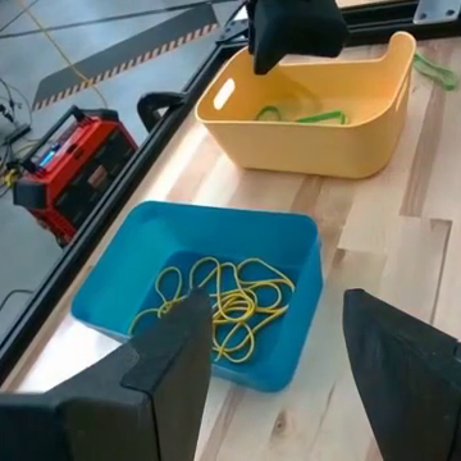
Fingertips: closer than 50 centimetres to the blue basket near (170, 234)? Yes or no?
yes
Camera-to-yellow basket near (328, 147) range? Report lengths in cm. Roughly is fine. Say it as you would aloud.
thirty-seven centimetres
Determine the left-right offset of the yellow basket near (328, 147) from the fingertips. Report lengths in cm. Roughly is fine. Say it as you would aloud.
seven centimetres to the right
